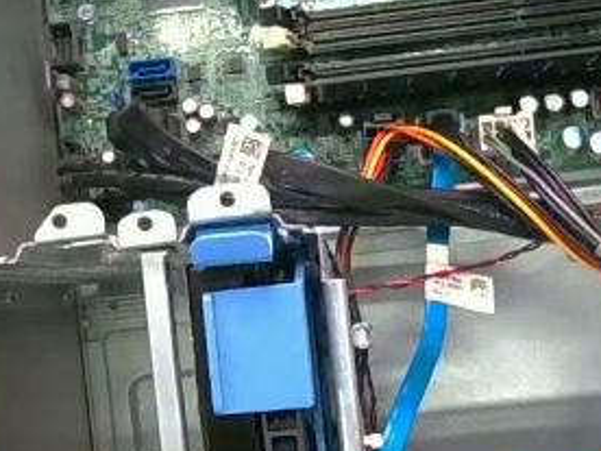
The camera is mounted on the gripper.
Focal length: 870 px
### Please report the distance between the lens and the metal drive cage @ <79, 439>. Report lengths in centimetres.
31.0 centimetres

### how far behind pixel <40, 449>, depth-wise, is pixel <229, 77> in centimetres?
6.0 centimetres

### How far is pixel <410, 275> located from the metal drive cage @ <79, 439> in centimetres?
13.9 centimetres

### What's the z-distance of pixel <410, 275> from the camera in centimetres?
33.6 centimetres

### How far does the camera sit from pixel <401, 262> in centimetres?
33.4 centimetres

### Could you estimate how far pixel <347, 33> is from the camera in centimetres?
31.7 centimetres

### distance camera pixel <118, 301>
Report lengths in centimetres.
33.5 centimetres

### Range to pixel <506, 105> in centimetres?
31.3 centimetres

